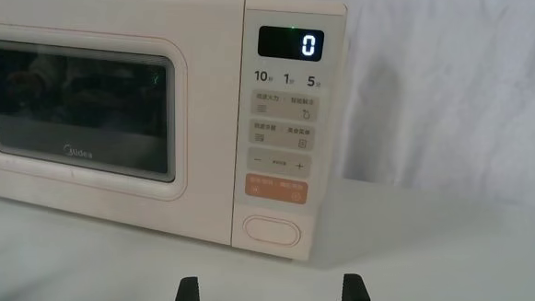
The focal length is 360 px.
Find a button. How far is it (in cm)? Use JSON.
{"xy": [273, 231], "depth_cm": 35.8}
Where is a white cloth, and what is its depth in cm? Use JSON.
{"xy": [447, 81], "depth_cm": 59.3}
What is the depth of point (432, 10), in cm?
56.9
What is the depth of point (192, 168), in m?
0.356
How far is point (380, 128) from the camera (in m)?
0.646
